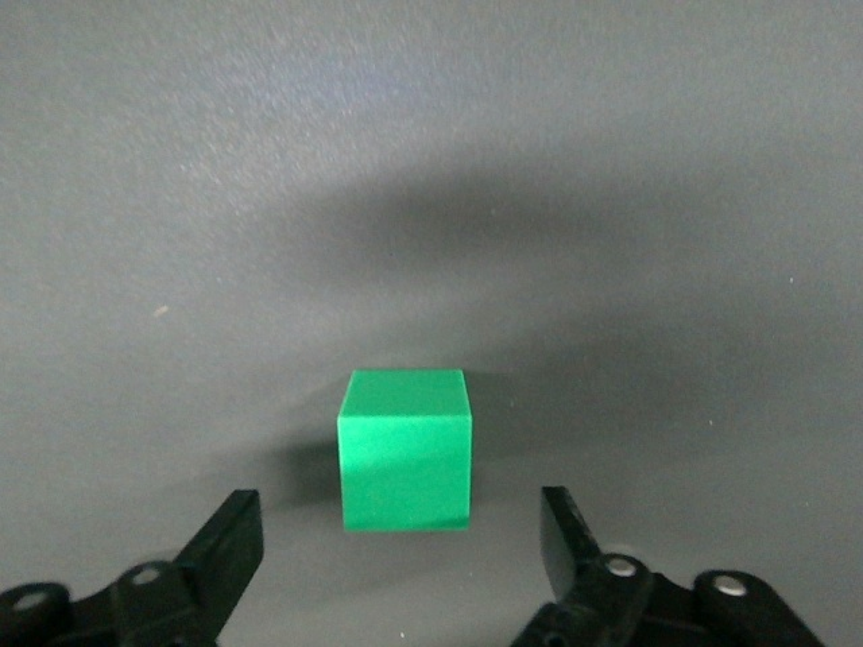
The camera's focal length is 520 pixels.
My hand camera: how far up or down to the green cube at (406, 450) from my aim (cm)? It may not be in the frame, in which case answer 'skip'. up: 3.3
